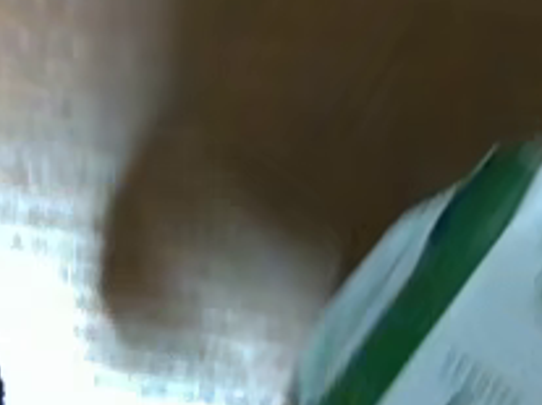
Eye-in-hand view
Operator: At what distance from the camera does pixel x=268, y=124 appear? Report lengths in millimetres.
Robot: 116mm
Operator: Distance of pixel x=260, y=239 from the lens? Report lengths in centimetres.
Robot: 12.0cm
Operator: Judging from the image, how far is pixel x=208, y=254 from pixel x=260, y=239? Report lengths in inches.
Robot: 0.3in
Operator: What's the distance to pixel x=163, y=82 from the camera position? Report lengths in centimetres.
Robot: 11.7cm
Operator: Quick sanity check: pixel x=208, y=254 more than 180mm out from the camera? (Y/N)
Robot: N
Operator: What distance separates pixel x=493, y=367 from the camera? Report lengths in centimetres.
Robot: 9.0cm
